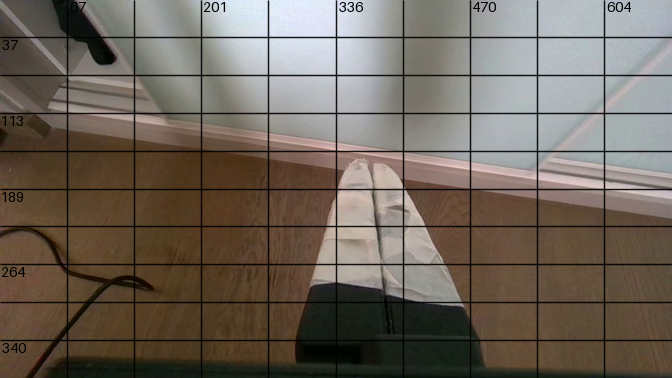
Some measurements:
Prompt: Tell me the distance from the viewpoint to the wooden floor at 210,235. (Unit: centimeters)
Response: 70.3 cm.

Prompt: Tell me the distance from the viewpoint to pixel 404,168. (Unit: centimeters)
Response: Close to 74.2 cm.

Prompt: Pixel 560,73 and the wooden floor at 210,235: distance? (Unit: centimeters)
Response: Best guess: 68.6 cm.

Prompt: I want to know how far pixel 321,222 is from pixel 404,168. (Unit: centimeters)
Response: Best guess: 21.7 cm.

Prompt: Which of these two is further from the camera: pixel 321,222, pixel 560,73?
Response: Probably pixel 321,222.

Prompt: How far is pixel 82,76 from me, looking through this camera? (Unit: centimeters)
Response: I'd say 79.6 cm.

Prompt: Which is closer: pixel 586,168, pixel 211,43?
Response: Should be pixel 211,43.

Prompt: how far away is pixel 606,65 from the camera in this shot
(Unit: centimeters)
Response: Roughly 47.4 cm from the viewpoint.

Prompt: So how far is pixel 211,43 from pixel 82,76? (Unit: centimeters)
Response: Approximately 49.1 cm.

